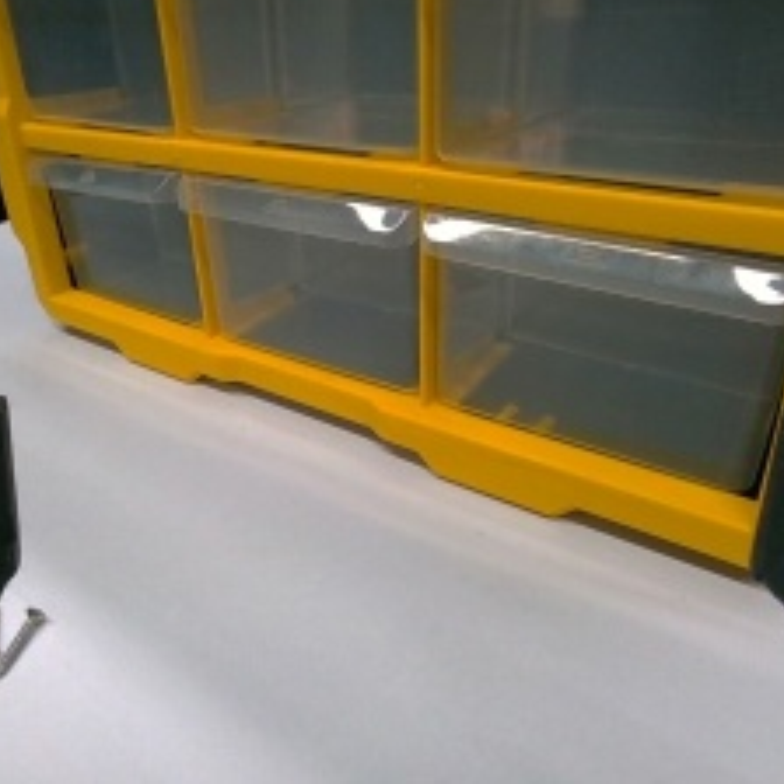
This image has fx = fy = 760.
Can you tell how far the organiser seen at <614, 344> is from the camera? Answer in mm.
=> 248
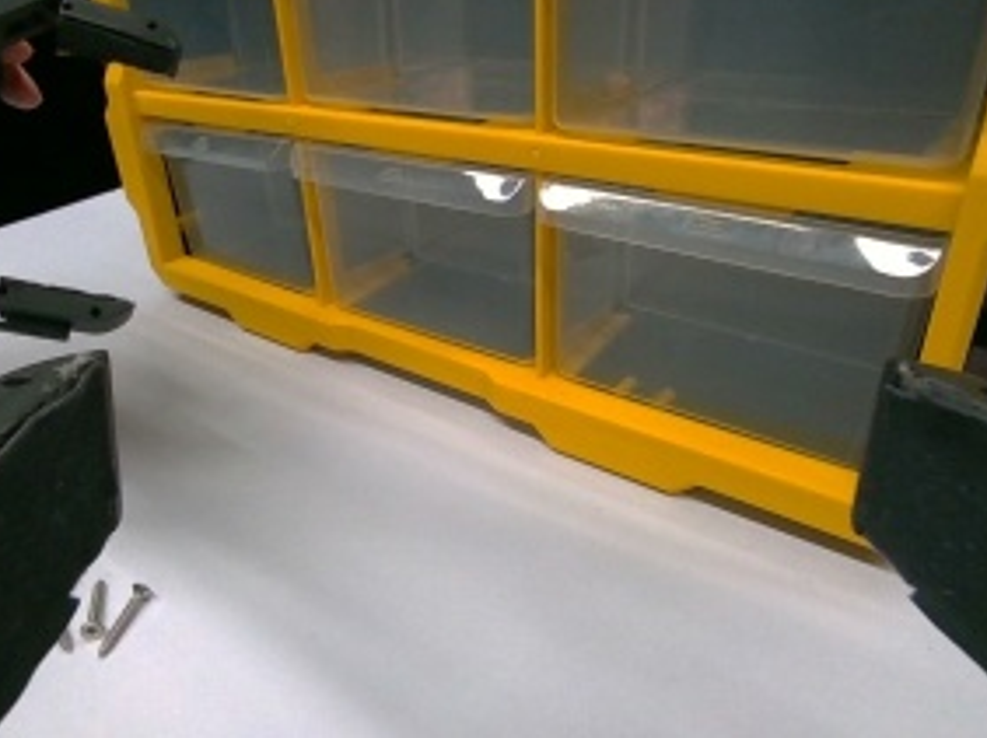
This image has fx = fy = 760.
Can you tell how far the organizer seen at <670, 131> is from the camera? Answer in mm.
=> 225
